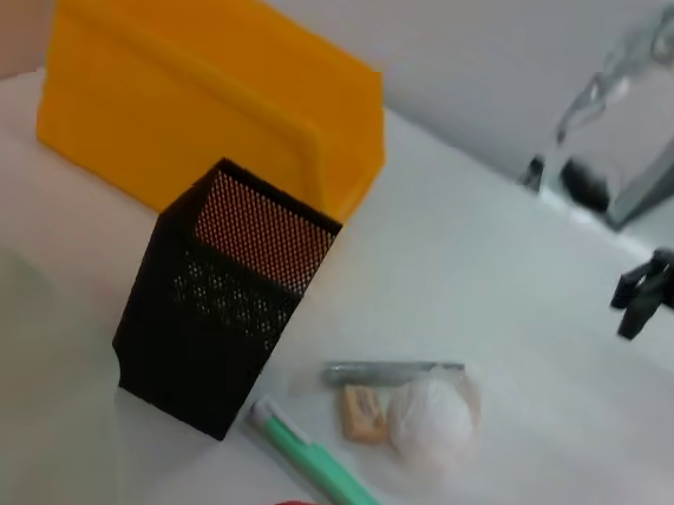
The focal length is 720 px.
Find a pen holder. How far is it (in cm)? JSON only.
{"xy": [227, 297], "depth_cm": 31.7}
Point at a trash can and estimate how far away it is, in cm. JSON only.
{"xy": [210, 103], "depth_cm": 42.1}
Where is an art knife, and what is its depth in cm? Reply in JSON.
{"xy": [328, 470], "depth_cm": 37.4}
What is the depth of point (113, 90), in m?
0.440
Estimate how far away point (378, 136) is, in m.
0.535
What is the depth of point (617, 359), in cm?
59.4
